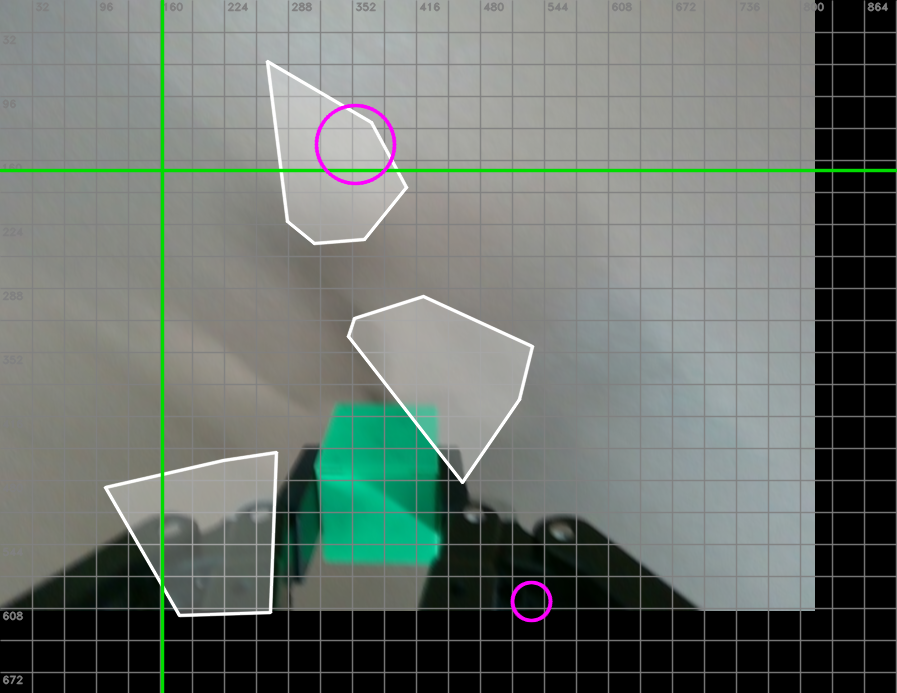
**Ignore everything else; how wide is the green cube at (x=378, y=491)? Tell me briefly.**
My estimate is 1.3 inches.

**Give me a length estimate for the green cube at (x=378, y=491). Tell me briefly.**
Roughly 1.8 inches at its longest.

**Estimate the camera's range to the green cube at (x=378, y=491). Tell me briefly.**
That's 5.2 inches.

